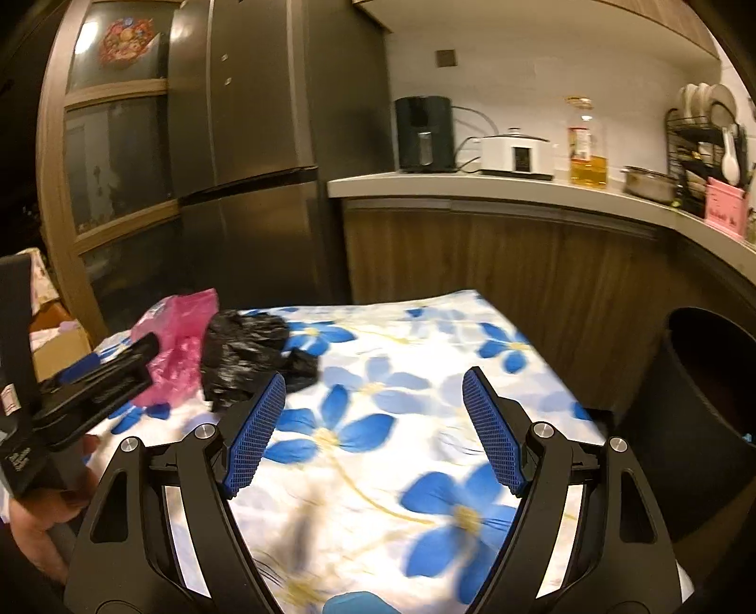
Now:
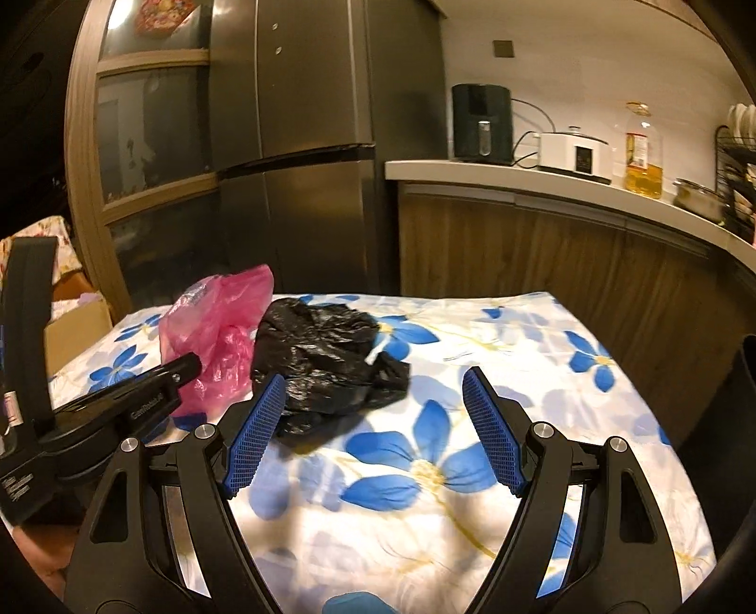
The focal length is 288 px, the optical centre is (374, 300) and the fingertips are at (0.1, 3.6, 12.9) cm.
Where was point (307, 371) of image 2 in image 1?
[235, 361]
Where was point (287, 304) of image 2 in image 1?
[226, 315]
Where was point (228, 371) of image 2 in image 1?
[183, 372]
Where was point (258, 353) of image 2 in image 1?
[203, 354]
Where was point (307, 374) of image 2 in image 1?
[235, 363]
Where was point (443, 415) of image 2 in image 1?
[344, 395]
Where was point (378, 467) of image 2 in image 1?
[290, 433]
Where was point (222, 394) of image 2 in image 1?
[177, 388]
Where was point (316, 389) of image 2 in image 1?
[240, 373]
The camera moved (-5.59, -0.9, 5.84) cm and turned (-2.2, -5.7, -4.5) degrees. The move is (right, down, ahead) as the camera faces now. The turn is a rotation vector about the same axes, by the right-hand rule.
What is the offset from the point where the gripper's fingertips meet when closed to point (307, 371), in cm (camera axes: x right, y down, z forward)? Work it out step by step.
Match in image 1: (235, 361)
Lens distortion: too large to triangulate
Estimated depth ≈ 16.6 cm
Right of the camera ≈ -4.0 cm
Down from the camera ≈ 4.3 cm
Offset = (right, down, depth) − fingertips = (-4.0, 4.3, 16.6) − (0.1, 3.6, 12.9) = (-4.1, 0.7, 3.7) cm
Would closing now pinch that exact spot? no
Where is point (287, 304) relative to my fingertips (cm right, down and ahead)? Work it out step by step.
Match in image 1: (226, 315)
Lens distortion: too large to triangulate
Estimated depth ≈ 21.4 cm
Right of the camera ≈ -6.7 cm
Down from the camera ≈ 0.3 cm
Offset = (right, down, depth) − fingertips = (-6.7, 0.3, 21.4) − (0.1, 3.6, 12.9) = (-6.8, -3.3, 8.5) cm
Would closing now pinch that exact spot? no
